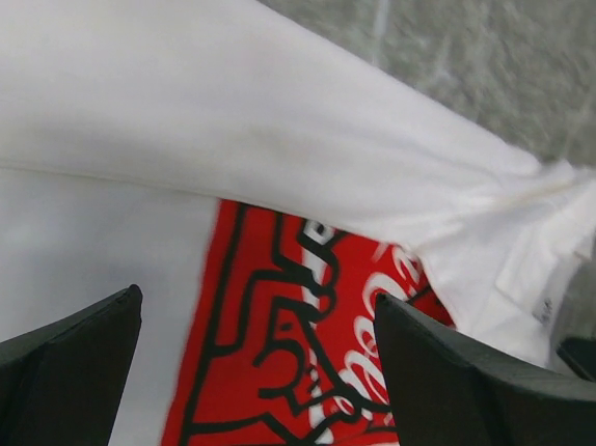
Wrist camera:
How far away along the pointing direction is the white cloth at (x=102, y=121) from the gripper fingertips?
=> about 70 mm
Follow the gripper's pointing line: does it get within 38 mm of the white cloth?
=> no
